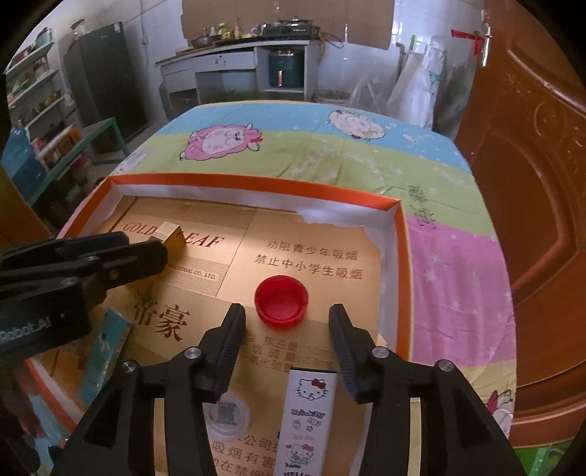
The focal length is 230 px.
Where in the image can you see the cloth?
(458, 278)

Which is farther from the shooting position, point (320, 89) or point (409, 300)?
point (320, 89)

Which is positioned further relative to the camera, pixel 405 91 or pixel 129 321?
pixel 405 91

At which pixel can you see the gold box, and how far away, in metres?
(170, 234), 0.149 metres

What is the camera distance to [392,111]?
0.99 m

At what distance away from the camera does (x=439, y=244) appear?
0.17m

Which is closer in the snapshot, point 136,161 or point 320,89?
point 136,161

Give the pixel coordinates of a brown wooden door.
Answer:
(531,183)

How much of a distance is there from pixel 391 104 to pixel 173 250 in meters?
1.36

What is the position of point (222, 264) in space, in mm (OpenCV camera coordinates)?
(-47, 9, 153)

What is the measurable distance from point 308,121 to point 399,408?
1.135 ft

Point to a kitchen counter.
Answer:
(234, 55)

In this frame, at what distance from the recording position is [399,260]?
13.1 centimetres

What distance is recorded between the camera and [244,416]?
0.315 feet

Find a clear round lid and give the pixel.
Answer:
(227, 416)

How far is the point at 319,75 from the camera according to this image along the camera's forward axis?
1.34m

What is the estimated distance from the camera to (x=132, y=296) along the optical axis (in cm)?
13.7

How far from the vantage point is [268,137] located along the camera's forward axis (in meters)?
0.27

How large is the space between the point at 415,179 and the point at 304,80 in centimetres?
131.9

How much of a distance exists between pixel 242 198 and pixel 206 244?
0.05 m

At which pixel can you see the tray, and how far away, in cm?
(401,264), 12.6 cm

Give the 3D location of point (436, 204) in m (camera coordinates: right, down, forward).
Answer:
(0.153, -0.048, 0.196)

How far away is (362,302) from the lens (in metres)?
0.13
